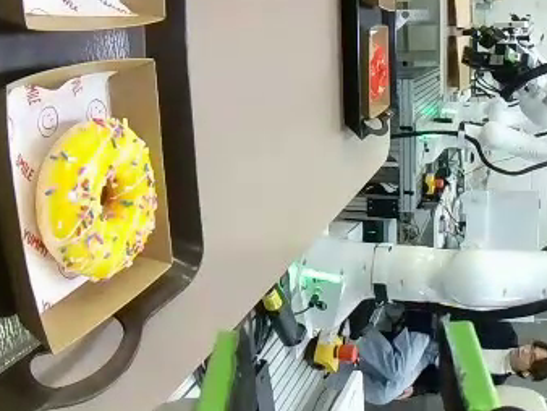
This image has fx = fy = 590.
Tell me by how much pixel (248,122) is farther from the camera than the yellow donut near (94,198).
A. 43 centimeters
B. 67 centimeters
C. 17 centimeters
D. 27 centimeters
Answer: D
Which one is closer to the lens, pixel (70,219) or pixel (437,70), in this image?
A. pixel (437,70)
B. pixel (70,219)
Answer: B
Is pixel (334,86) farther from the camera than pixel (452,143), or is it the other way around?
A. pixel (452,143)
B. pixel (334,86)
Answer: A
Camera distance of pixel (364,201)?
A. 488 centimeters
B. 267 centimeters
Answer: B
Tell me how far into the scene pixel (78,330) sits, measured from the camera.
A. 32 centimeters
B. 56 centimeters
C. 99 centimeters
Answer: A
